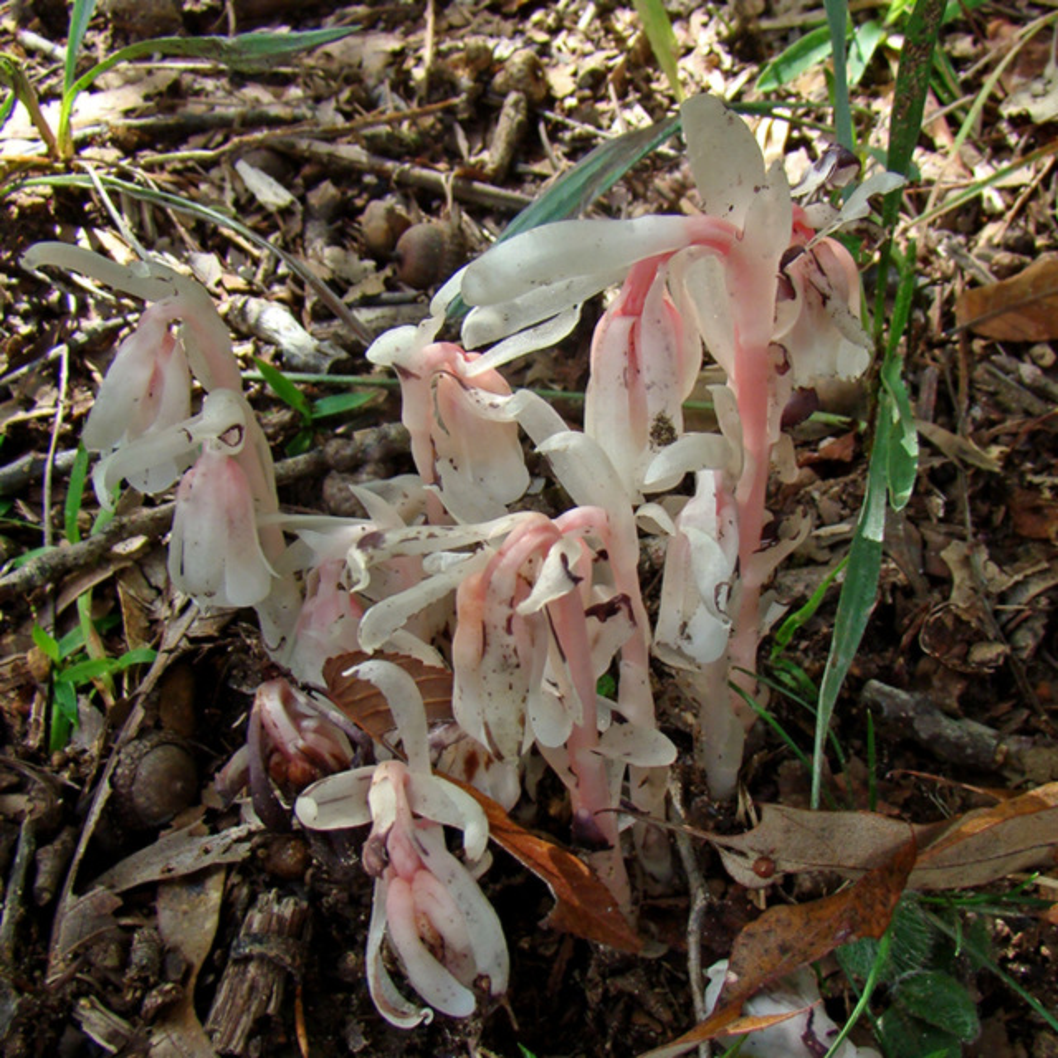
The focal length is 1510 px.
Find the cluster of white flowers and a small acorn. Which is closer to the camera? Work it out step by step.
Cluster of white flowers: at (505, 552), depth ~ 19.5 cm
Small acorn: at (154, 782), depth ~ 26.0 cm
Depths: 19.5 < 26.0
Closer to the camera: cluster of white flowers
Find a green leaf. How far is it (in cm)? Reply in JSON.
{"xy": [855, 590], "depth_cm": 22.6}
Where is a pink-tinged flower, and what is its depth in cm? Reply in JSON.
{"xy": [415, 870], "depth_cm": 20.7}
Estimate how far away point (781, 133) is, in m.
0.34
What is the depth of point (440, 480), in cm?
23.6
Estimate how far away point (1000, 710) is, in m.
0.27
